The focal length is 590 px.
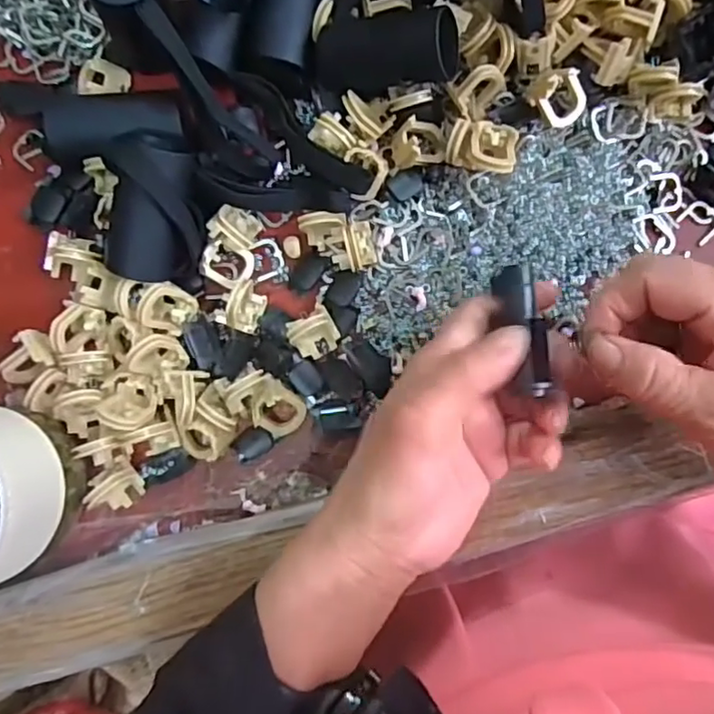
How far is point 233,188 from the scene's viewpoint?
27.8 centimetres

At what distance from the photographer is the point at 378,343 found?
0.289 m

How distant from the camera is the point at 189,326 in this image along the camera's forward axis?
11.37 inches

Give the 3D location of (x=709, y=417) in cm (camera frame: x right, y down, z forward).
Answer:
(11.8, 2.0, 19.2)

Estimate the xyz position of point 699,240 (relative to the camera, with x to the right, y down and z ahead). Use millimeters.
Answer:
(170, -58, 281)

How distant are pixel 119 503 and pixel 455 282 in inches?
7.68

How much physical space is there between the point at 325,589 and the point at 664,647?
0.152 m

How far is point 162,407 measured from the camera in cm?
29.2

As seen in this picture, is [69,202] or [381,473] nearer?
[381,473]

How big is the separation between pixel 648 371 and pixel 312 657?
0.158m

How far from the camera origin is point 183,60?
255 mm

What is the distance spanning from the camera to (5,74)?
1.021 ft

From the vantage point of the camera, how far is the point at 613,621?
268mm

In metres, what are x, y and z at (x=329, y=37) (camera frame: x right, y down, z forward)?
(-0.013, -0.153, 0.277)

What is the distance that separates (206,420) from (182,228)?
0.088m

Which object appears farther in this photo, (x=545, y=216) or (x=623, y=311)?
(x=545, y=216)

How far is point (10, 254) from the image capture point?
1.010ft

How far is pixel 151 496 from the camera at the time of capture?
30.2cm

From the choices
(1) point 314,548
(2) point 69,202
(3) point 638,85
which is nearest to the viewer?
(1) point 314,548

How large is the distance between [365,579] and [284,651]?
3.7cm

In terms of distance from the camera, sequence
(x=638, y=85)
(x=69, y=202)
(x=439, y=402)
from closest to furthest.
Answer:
(x=439, y=402), (x=638, y=85), (x=69, y=202)

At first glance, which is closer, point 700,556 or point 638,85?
point 638,85

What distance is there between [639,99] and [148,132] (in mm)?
231
